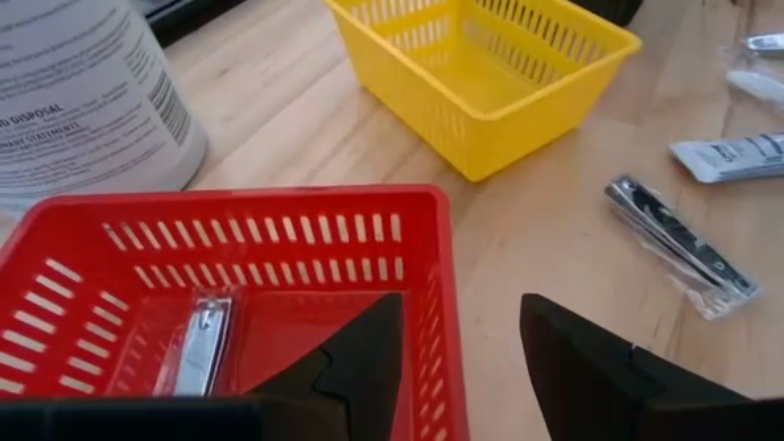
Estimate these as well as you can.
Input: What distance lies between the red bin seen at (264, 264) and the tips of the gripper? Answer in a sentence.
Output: From the fingertips, the distance to the red bin comes to 0.106 meters.
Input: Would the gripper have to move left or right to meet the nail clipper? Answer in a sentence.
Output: To grasp the nail clipper, the jaws have to slide left.
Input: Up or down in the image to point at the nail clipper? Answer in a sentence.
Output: To be aimed dead at the nail clipper, I should move in my camera view down.
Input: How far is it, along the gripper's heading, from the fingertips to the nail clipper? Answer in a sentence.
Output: For the fingertips to be even with the nail clipper, the arm must advance 0.046 meters.
